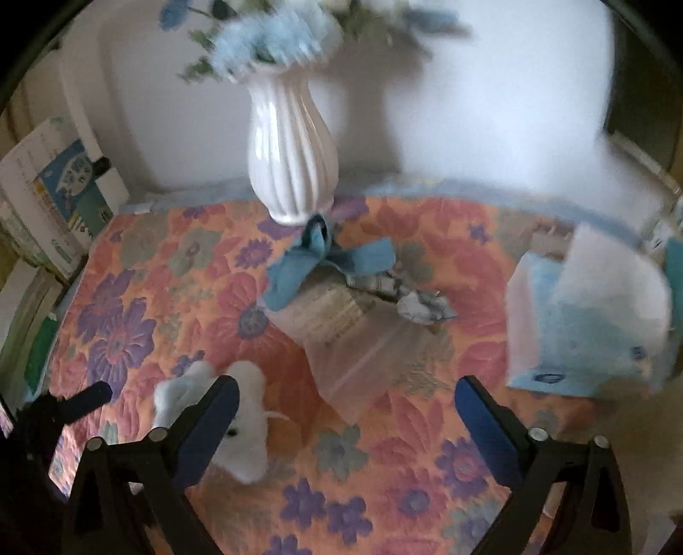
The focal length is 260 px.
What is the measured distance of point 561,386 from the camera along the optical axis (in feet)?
0.414

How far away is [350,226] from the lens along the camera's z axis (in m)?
0.256

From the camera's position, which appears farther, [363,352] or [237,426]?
[363,352]

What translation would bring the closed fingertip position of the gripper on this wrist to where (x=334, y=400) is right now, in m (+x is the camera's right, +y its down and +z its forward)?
(-0.007, 0.022, 0.022)

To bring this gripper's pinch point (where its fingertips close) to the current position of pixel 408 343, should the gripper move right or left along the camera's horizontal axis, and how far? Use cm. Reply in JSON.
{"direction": "right", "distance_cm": 4.4}

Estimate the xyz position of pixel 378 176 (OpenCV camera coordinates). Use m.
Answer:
(0.045, -0.165, 0.314)

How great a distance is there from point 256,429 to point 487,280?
0.213 meters

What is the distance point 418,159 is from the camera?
0.307 m

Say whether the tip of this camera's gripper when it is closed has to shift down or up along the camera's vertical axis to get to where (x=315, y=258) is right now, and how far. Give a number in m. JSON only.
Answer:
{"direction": "up", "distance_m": 0.065}

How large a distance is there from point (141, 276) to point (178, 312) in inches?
3.94

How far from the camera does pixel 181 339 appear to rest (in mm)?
196

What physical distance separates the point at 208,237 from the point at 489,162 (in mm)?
377

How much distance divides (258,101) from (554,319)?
0.907 feet

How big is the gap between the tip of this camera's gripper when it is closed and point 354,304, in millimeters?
49

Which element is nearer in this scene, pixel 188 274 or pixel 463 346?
pixel 463 346

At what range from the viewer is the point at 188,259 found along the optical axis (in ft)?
0.824

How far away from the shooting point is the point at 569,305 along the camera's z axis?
11.3cm

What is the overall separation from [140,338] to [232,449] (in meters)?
0.163

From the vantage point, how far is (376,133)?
28.6 centimetres

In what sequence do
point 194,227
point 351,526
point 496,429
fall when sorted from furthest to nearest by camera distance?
1. point 194,227
2. point 351,526
3. point 496,429

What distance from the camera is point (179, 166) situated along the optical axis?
333 mm

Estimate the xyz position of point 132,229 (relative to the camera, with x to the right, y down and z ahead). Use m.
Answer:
(-0.322, -0.112, 0.291)

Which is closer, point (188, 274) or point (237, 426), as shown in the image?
point (237, 426)

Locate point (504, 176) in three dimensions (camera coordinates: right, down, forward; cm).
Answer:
(23.0, -18.4, 29.6)

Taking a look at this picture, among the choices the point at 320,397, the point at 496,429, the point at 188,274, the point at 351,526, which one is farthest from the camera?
the point at 188,274

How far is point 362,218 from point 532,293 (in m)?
0.178

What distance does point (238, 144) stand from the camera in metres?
0.307
